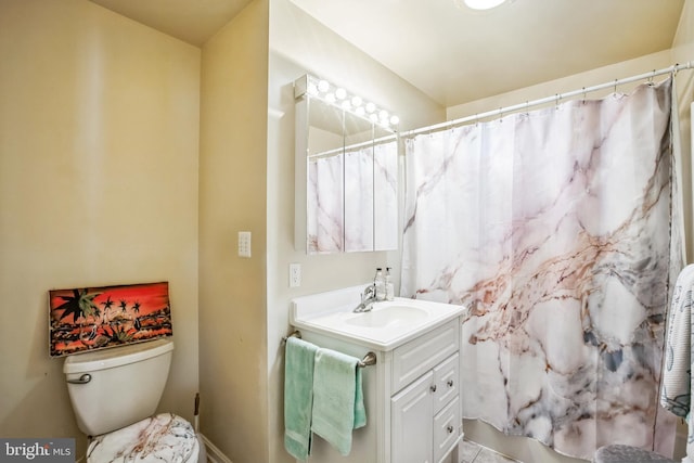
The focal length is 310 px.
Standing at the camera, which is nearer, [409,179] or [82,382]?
[82,382]

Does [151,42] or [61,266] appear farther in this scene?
[151,42]

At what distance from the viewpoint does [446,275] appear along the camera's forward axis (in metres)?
2.07

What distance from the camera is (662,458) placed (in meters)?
1.25

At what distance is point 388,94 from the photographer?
2148mm

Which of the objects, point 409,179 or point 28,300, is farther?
point 409,179

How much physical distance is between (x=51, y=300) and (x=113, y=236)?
0.37m

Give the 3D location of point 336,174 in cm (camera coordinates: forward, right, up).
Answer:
(171, -6, 31)

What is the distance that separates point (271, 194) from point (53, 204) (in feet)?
3.32

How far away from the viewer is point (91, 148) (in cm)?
156

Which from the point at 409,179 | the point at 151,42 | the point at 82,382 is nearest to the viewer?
the point at 82,382

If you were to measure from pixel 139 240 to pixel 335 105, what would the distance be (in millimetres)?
1290

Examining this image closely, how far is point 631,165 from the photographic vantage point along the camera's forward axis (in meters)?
1.49

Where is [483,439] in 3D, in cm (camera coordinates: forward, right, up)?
(195, 84, -129)

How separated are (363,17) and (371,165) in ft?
2.54

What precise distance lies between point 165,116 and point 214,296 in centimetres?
107

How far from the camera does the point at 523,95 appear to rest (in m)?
2.40

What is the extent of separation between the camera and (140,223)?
1.72 m

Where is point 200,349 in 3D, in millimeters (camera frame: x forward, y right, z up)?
(1910, -894, -719)

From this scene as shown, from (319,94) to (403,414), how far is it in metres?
1.53

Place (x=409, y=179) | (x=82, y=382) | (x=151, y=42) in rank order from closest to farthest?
(x=82, y=382) → (x=151, y=42) → (x=409, y=179)

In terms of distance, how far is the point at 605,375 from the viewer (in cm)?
156

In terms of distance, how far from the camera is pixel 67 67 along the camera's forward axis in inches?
58.9
